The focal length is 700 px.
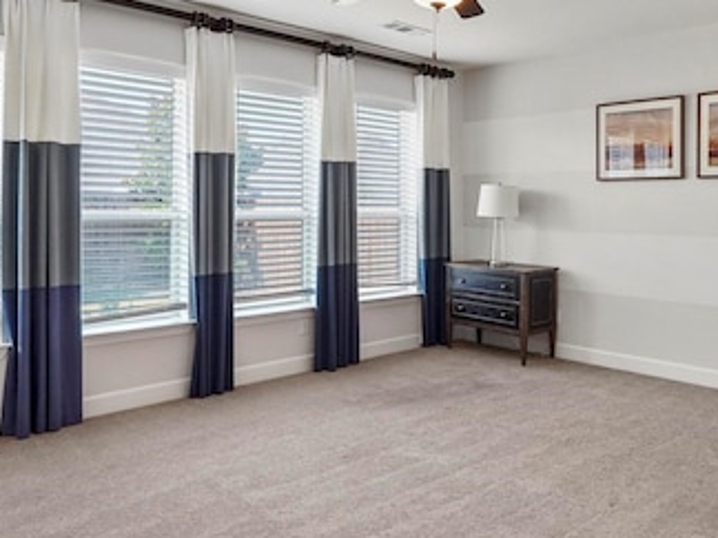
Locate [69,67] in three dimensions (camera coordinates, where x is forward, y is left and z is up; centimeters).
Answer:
(441, 172, 123)

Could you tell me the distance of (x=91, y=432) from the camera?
445 cm

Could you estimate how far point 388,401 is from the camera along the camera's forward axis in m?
4.93

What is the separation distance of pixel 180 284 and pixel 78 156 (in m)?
1.16

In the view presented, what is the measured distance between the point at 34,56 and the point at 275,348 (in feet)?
8.65

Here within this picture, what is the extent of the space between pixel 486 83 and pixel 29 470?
495 centimetres

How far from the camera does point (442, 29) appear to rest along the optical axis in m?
5.33

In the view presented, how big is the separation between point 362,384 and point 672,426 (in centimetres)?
226

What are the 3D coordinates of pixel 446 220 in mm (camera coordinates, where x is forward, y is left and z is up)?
(6682, -863, 478)

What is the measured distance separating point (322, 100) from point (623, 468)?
11.8 feet

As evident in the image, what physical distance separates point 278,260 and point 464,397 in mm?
1849

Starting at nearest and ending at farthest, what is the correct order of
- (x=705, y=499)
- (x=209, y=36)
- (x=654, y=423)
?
(x=705, y=499) → (x=654, y=423) → (x=209, y=36)

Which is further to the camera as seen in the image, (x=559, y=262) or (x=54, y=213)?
(x=559, y=262)

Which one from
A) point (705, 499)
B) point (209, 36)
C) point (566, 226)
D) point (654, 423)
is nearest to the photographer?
point (705, 499)

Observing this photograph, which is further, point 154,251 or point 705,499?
point 154,251

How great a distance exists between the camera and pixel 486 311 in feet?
20.3

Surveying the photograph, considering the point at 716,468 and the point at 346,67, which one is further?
the point at 346,67

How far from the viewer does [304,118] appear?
5754 millimetres

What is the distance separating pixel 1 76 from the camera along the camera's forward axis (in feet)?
14.1

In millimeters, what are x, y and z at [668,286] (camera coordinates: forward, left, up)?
(5315, -2461, -141)

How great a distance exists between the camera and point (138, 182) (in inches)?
194

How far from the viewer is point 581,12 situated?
4.67m

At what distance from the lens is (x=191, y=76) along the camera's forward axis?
16.4 feet
